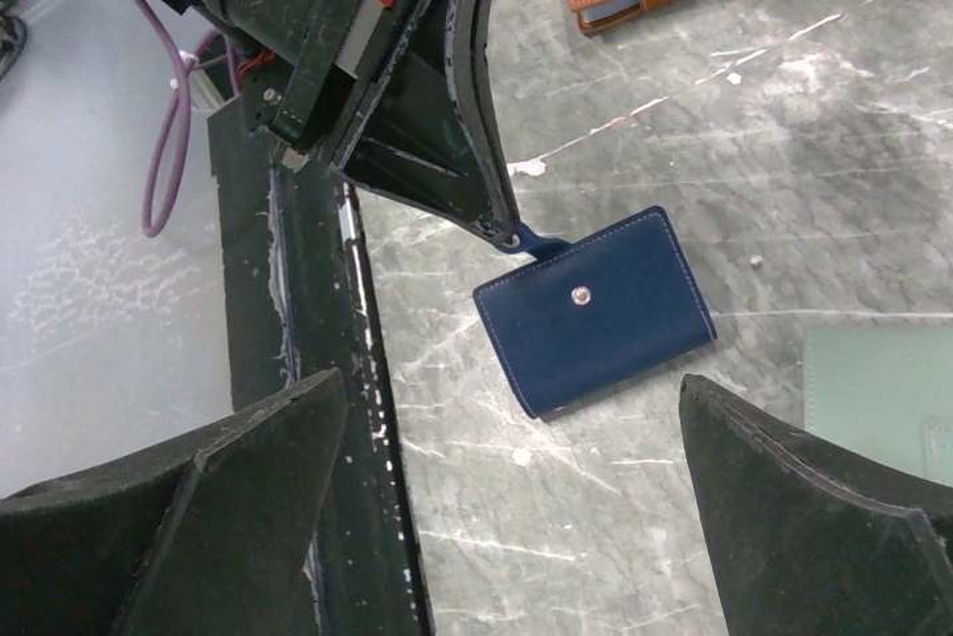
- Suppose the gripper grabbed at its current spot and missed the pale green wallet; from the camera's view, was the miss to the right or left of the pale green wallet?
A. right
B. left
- B
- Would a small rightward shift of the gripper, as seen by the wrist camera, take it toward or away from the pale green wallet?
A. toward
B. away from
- A
